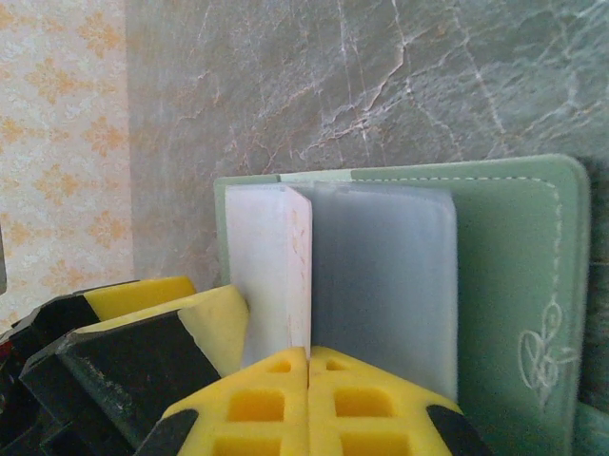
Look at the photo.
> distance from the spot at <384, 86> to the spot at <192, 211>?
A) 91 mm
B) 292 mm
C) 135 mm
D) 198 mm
D) 198 mm
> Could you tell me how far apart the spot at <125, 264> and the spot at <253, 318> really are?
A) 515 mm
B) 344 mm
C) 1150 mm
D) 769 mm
A) 515 mm
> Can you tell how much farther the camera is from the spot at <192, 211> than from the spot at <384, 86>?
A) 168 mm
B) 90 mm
A) 168 mm
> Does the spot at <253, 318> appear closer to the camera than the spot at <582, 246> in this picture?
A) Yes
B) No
B) No
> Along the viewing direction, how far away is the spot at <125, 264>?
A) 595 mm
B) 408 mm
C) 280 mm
A) 595 mm
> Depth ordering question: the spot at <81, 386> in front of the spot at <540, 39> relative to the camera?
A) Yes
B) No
B) No
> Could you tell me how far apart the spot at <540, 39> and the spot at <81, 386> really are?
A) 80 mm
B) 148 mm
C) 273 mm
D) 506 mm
B) 148 mm
